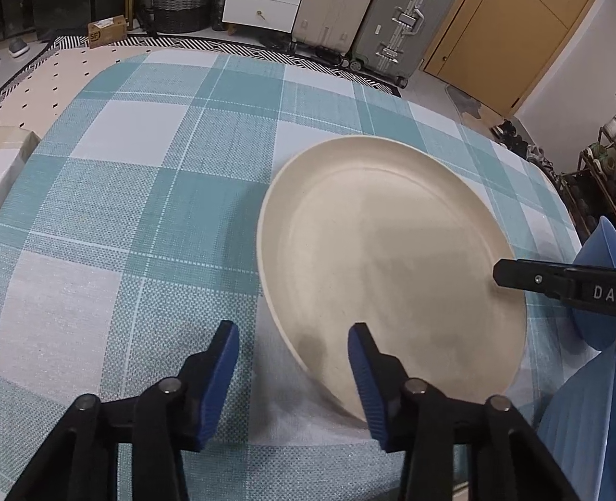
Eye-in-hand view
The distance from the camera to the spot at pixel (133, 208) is 17.4 cm.
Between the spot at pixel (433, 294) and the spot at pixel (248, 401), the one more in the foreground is the spot at pixel (248, 401).
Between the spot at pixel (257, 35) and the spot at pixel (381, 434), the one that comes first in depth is the spot at pixel (381, 434).
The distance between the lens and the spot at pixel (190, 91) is 24.7 cm.
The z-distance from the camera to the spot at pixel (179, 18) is 122.3 cm.
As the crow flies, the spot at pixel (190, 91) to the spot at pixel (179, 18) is 168.3 cm.
